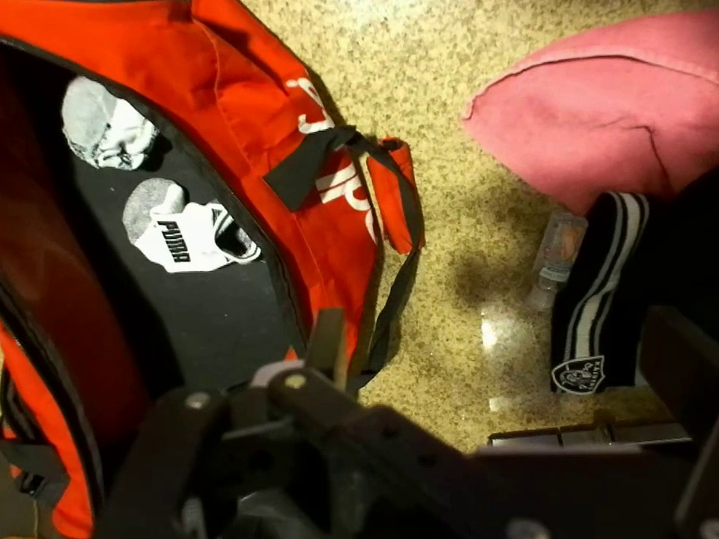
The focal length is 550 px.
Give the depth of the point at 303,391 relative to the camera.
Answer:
0.112 m.
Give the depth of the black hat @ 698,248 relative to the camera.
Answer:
0.463 m.
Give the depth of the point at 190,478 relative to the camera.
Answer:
0.088 m.
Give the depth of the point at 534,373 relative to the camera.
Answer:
0.589 m.
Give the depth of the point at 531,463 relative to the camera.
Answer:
0.092 m.
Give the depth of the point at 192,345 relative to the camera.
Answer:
0.634 m.
